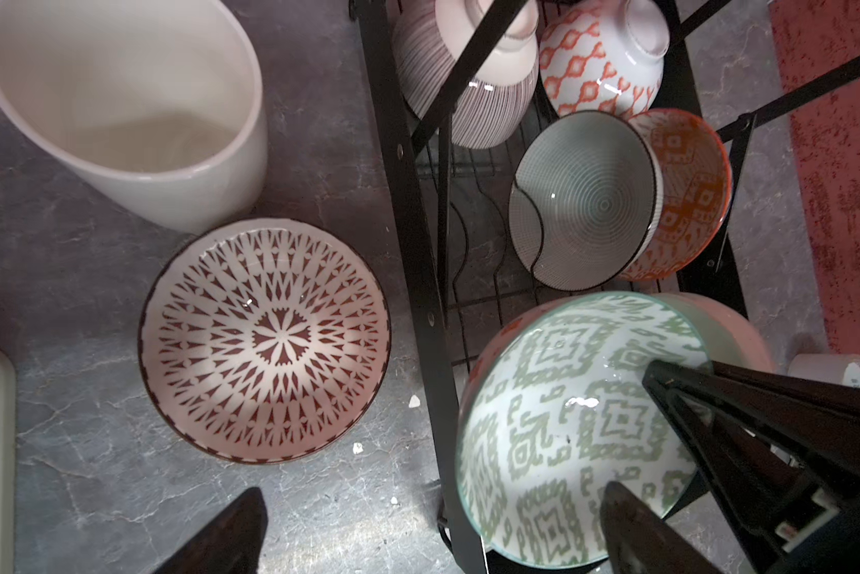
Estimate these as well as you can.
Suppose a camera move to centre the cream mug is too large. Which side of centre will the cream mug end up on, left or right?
right
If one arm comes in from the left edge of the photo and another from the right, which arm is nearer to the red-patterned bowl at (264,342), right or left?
left
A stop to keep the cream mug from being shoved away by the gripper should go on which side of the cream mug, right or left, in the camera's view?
left
